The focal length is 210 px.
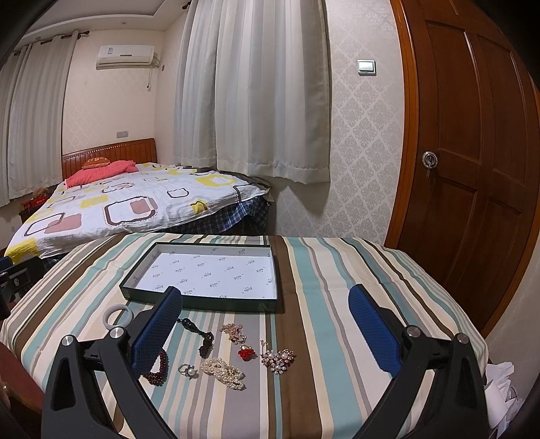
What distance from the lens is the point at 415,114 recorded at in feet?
1.862

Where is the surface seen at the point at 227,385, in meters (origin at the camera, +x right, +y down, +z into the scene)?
(-0.050, 0.213, 0.225)

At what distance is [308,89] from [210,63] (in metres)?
0.930

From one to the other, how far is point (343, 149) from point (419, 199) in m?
0.418

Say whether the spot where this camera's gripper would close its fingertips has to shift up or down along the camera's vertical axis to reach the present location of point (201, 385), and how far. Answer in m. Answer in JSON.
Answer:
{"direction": "down", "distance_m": 0.179}

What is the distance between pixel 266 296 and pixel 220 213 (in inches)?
28.69

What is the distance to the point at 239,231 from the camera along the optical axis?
116.0 centimetres

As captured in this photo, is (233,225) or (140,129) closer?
(233,225)

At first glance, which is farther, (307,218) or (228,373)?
(307,218)

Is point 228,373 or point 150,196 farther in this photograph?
point 150,196

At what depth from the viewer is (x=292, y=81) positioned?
788 millimetres

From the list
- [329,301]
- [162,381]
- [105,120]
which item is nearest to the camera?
[162,381]

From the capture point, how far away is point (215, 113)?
1.227m

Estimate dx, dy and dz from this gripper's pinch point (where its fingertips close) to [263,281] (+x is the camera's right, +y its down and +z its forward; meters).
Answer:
(-0.001, 0.076, 0.325)

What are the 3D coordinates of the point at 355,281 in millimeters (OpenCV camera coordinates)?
(221, 121, 454)

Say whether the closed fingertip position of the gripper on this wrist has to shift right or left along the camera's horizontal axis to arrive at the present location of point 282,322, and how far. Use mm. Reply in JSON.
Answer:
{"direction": "right", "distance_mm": 32}

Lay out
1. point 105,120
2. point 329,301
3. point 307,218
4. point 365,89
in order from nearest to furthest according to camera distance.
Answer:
point 329,301, point 365,89, point 307,218, point 105,120

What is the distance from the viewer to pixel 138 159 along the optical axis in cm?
230.5

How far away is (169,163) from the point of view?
2.307 metres

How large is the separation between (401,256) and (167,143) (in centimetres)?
264.2

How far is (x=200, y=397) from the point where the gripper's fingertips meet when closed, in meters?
0.218

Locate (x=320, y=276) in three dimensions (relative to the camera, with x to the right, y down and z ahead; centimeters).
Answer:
(13.6, 10.7, 47.6)

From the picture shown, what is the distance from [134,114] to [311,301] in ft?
10.070

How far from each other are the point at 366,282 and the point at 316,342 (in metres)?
0.225

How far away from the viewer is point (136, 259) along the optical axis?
505 millimetres

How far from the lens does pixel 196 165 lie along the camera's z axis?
149.9 centimetres

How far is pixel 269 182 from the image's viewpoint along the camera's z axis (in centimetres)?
123.1
